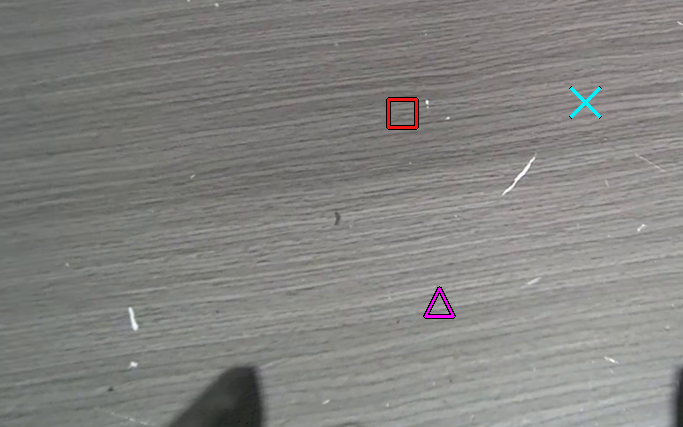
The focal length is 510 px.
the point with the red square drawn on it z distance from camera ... 247 mm
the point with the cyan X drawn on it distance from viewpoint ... 227 mm
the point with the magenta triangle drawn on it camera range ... 239 mm
